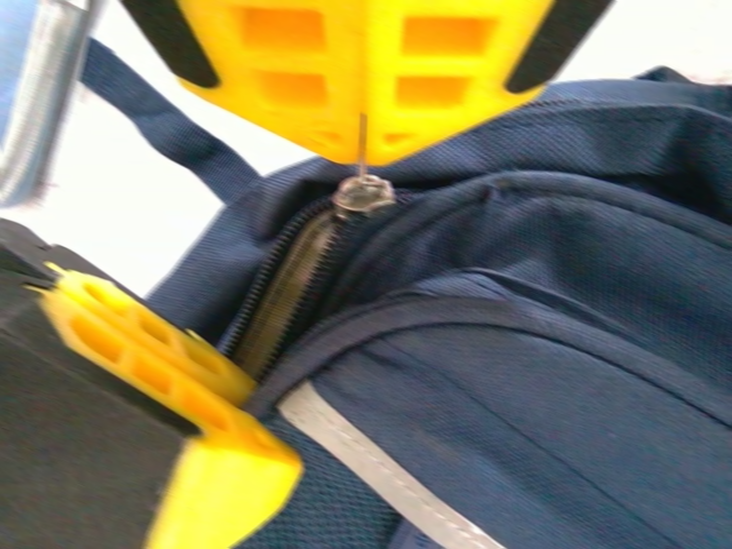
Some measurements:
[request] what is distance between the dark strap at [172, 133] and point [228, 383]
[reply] 16.5 cm.
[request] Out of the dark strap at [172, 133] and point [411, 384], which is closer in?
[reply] Point [411, 384].
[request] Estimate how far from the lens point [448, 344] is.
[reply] 9.2 cm.
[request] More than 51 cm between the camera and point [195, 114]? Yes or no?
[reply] No.
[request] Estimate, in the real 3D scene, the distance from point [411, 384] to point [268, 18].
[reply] 6.8 cm.
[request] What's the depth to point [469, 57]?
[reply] 5.8 cm.
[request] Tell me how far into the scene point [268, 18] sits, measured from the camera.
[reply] 6.0 cm.
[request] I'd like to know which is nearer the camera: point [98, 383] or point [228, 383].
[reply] Point [98, 383].
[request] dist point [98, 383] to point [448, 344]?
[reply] 6.2 cm.
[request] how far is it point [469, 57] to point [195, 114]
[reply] 19.9 cm.
